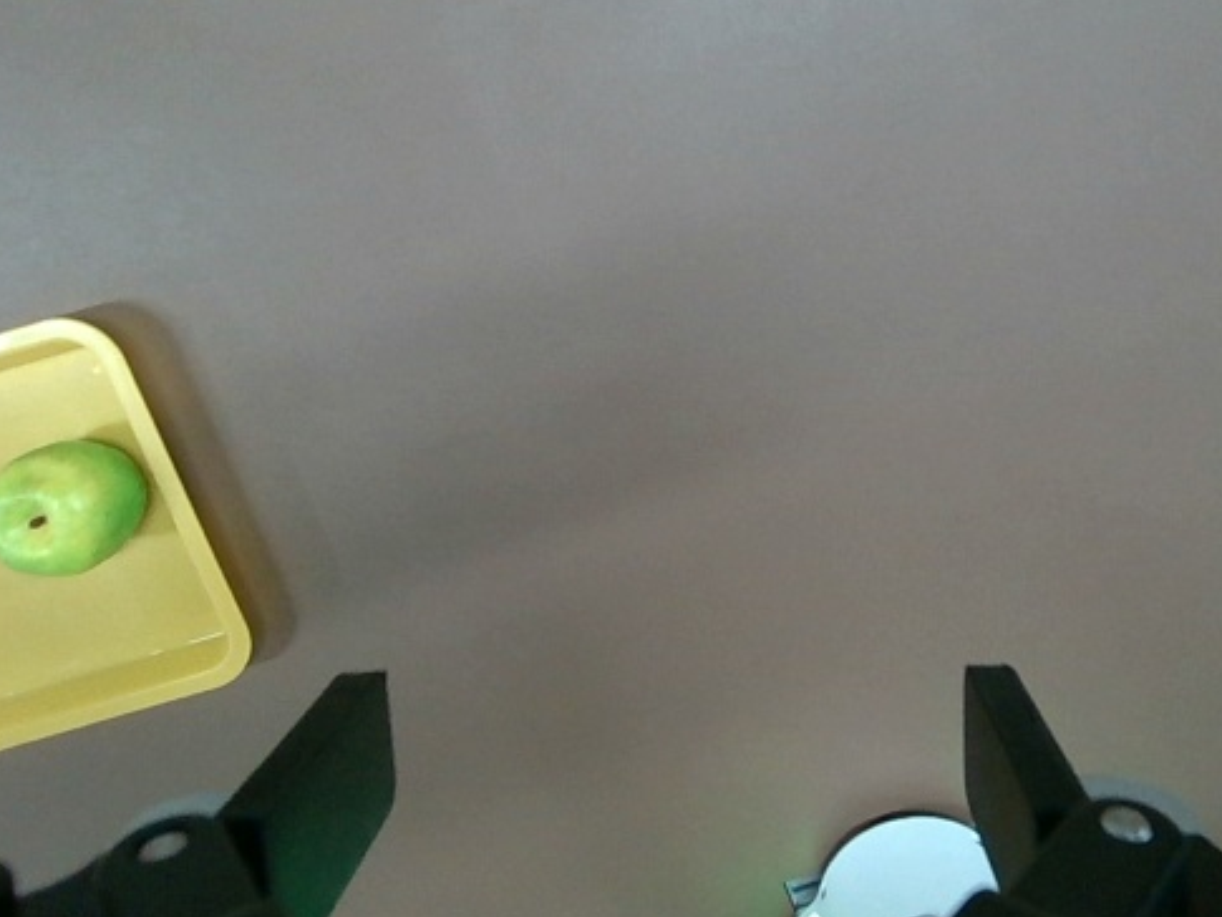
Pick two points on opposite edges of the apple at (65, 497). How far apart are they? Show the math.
True size ≈ 8.0 cm
Edges: (65, 442), (65, 575)
Apparent size = 575 − 442 = 133 px
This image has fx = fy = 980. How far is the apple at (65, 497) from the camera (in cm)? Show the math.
Distance from the camera = focal length × true size / apparent size = 980 × 8.0 / 133 = 58.9 cm
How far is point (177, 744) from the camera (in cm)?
69.2
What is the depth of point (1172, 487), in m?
0.67
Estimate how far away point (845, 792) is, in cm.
72.5
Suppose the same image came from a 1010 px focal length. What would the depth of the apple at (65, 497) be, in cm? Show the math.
Distance from the camera = focal length × true size / apparent size = 1010 × 8.0 / 133 = 60.8 cm
